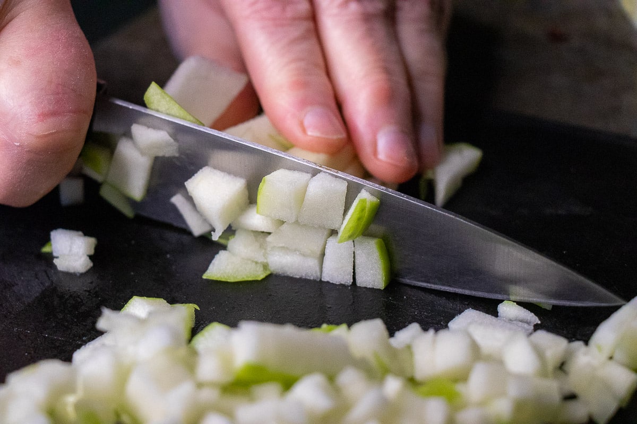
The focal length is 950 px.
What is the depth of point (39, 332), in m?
0.30
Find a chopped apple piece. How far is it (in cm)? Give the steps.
Location: (289, 349)
Edges: (230, 338), (353, 358)
Apparent size = √((353 - 230)² + (358 - 338)²) = 125 px
True size ≈ 3.3 cm
Distance from the camera = focal length · true size / apparent size = 950 · 3.3 / 125 = 25.1 cm
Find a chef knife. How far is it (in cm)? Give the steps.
Location: (398, 219)
Edges: (92, 124), (620, 303)
Apparent size = √((620 - 92)² + (303 - 124)²) = 558 px
True size ≈ 18.1 cm
Distance from the camera = focal length · true size / apparent size = 950 · 18.1 / 558 = 30.8 cm
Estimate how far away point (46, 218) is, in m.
0.34
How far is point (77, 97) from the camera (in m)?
0.30
